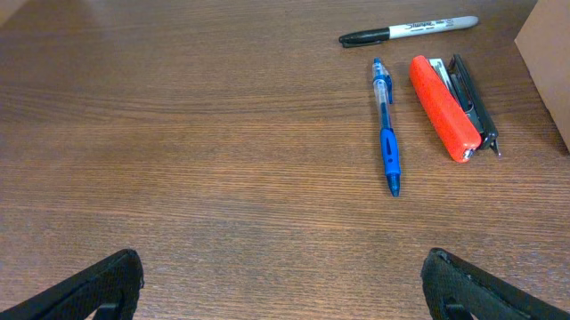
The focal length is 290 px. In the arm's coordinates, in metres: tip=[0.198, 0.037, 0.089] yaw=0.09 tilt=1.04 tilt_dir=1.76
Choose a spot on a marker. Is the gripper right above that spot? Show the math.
Marker: at (370, 36)
Going straight down, the gripper lands at: (309, 303)
Error right in the image ~ 0.072 m
Error up in the image ~ 0.244 m
Image right, in the arm's axes = (cos(yaw), sin(yaw)) = (cos(0.09), sin(0.09)) = (0.996, 0.090)
Image up, in the arm's axes = (-sin(yaw), cos(yaw)) = (-0.090, 0.996)
Move = error right * image right + error up * image up = 0.072 * (0.996, 0.090) + 0.244 * (-0.090, 0.996) = (0.050, 0.250) m
New position = tip + move = (0.198, 0.037) + (0.050, 0.250) = (0.248, 0.287) m
Length of the move = sqrt(0.050**2 + 0.250**2) = 0.255 m
Lined up (within 0.02 m)? 0.255 >= 0.02, so no
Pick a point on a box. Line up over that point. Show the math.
Box: at (543, 38)
Going straight down, the gripper lands at: (309, 303)
Error right in the image ~ 0.198 m
Error up in the image ~ 0.188 m
Image right, in the arm's axes = (cos(yaw), sin(yaw)) = (cos(0.09), sin(0.09)) = (0.996, 0.090)
Image up, in the arm's axes = (-sin(yaw), cos(yaw)) = (-0.090, 0.996)
Move = error right * image right + error up * image up = 0.198 * (0.996, 0.090) + 0.188 * (-0.090, 0.996) = (0.180, 0.205) m
New position = tip + move = (0.198, 0.037) + (0.180, 0.205) = (0.378, 0.242) m
Length of the move = sqrt(0.180**2 + 0.205**2) = 0.273 m
Lined up already (within 0.02 m)? 0.273 >= 0.02, so no
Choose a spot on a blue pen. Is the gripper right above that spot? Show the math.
Blue pen: at (383, 80)
Going straight down, the gripper lands at: (309, 303)
Error right in the image ~ 0.073 m
Error up in the image ~ 0.179 m
Image right, in the arm's axes = (cos(yaw), sin(yaw)) = (cos(0.09), sin(0.09)) = (0.996, 0.090)
Image up, in the arm's axes = (-sin(yaw), cos(yaw)) = (-0.090, 0.996)
Move = error right * image right + error up * image up = 0.073 * (0.996, 0.090) + 0.179 * (-0.090, 0.996) = (0.057, 0.185) m
New position = tip + move = (0.198, 0.037) + (0.057, 0.185) = (0.255, 0.222) m
Length of the move = sqrt(0.057**2 + 0.185**2) = 0.194 m
Lined up (within 0.02 m)? 0.194 >= 0.02, so no
